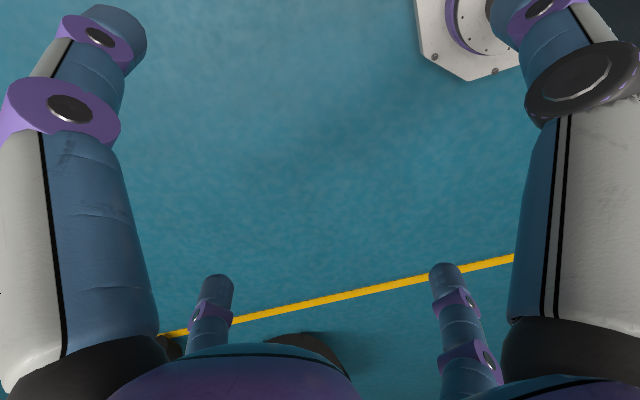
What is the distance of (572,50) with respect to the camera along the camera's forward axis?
0.077 metres

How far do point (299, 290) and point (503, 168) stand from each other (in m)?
1.357

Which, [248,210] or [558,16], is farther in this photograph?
[248,210]

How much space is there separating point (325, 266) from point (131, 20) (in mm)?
1841

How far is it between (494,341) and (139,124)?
2.801m

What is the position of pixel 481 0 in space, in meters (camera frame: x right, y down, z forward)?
(0.497, -0.614, 0.965)

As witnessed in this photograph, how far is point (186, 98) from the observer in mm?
1270

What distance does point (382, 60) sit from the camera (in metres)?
1.197

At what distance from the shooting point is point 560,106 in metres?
0.070

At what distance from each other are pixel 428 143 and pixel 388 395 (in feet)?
8.810

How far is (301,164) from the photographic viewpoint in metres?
1.465

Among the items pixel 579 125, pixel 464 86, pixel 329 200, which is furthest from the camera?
pixel 329 200

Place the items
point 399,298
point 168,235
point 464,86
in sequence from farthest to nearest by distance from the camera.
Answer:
point 399,298 > point 168,235 > point 464,86

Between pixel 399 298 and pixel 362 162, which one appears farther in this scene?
pixel 399 298

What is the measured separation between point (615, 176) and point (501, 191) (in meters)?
1.752

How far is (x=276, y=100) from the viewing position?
128.2 centimetres

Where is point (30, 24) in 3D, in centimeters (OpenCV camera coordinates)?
(-101.8, -61.7, 110.4)

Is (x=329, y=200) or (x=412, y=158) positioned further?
(x=329, y=200)

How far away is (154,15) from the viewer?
3.591 feet

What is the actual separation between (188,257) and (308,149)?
3.268 ft

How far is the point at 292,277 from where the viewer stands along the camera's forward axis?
1.951m

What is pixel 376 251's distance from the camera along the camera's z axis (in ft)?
5.986

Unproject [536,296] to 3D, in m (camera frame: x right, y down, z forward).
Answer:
(0.036, 0.016, 0.053)
